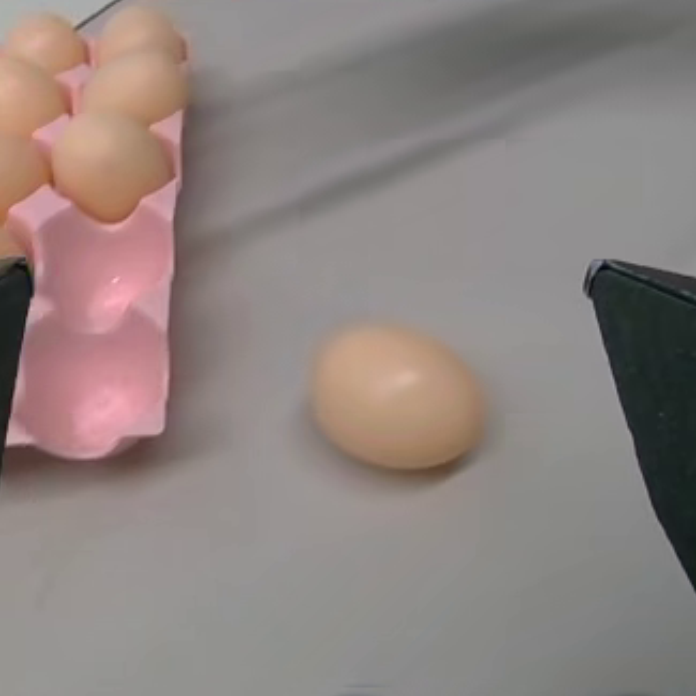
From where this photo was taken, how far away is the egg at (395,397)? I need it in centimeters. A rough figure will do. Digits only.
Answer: 22
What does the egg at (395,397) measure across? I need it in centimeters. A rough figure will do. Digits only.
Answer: 4
